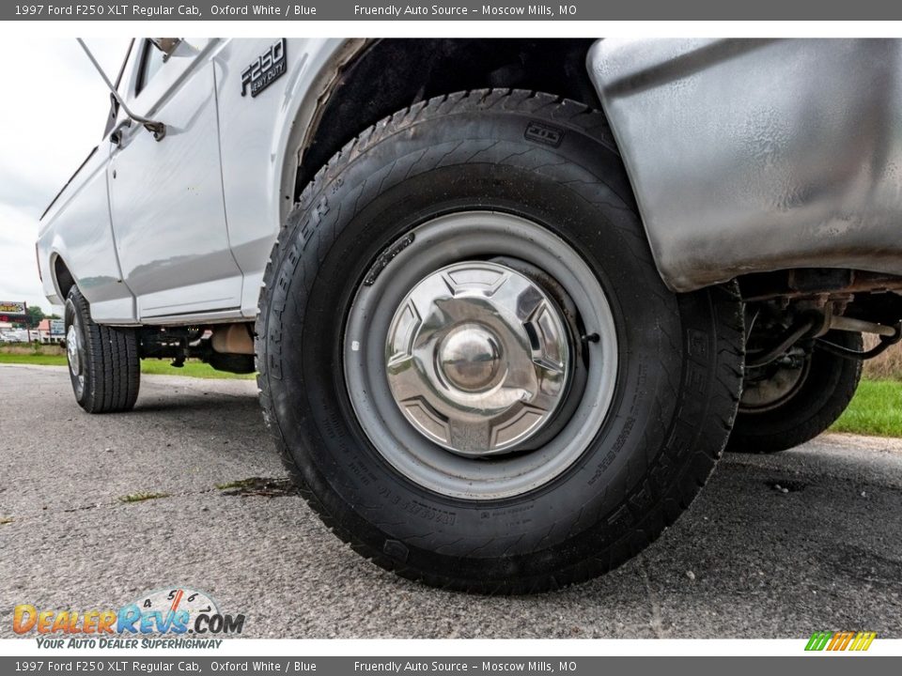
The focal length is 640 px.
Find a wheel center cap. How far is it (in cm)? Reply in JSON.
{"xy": [477, 359], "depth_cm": 97.6}
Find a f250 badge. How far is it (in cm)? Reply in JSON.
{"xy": [265, 69], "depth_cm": 131.8}
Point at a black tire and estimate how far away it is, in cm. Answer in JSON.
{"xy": [614, 245], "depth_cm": 89.7}
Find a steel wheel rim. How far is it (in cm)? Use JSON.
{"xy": [376, 332], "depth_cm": 105.1}
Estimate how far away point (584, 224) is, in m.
0.91
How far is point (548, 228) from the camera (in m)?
0.95
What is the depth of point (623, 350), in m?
0.91
